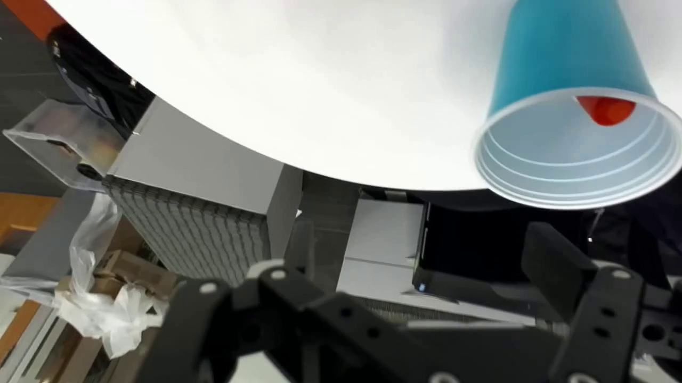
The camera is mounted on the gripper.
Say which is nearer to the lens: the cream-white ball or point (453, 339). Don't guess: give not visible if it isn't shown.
not visible
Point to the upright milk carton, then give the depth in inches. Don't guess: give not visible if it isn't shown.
not visible
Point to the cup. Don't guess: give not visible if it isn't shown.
(567, 68)
